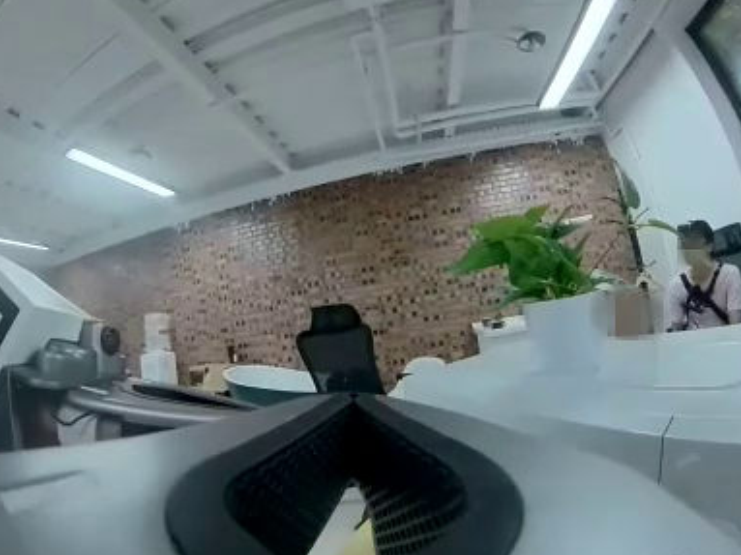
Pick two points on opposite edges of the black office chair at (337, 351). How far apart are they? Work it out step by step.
Physical size ≈ 44.8 cm
Endpoints: (301, 359), (372, 345)
Size in the image = √((372 - 301)² + (359 - 345)²) = 72 px
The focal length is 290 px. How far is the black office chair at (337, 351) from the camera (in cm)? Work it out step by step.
Distance = focal length · physical size / size in the image = 290 · 44.8 / 72 = 180.4 cm
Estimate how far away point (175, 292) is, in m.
3.33
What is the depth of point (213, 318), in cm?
314.0
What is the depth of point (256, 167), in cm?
334.2
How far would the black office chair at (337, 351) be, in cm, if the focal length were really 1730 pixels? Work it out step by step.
Distance = focal length · physical size / size in the image = 1730 · 44.8 / 72 = 1076.4 cm
